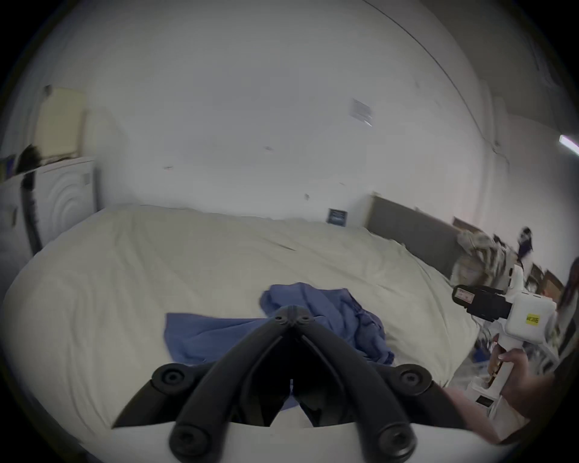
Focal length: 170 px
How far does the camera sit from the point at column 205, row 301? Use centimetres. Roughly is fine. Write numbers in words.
thirty-eight centimetres
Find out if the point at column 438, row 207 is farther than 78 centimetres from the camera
yes
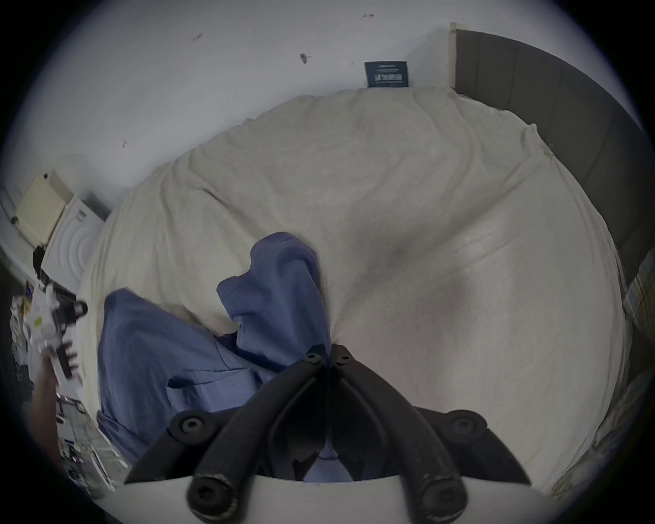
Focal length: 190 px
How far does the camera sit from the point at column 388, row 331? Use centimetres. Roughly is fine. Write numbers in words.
sixteen centimetres
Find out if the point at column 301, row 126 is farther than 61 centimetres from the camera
no
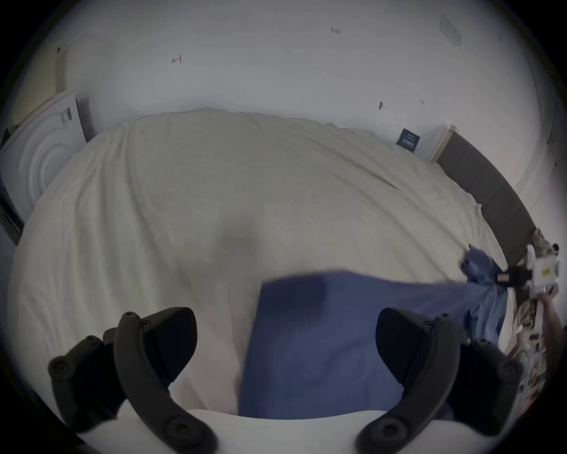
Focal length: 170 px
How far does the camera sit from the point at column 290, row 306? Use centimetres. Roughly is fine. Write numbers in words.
sixteen centimetres
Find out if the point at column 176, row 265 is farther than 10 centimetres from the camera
yes
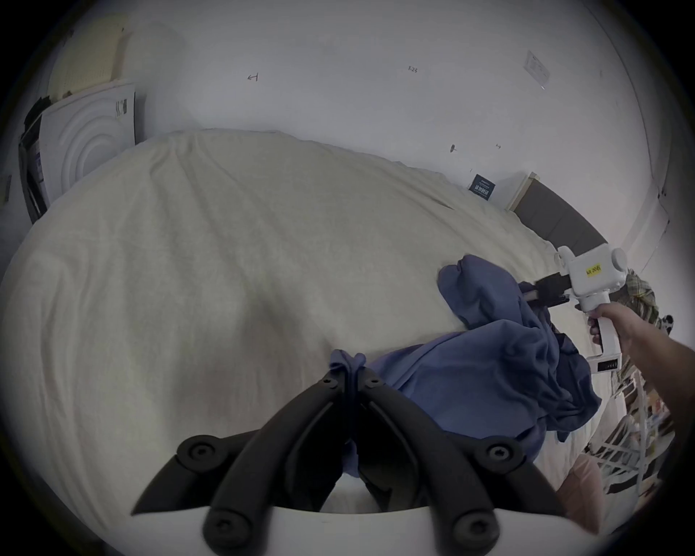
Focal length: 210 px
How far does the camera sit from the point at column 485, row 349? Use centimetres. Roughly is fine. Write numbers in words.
seventeen centimetres
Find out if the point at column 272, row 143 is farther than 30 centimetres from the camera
yes
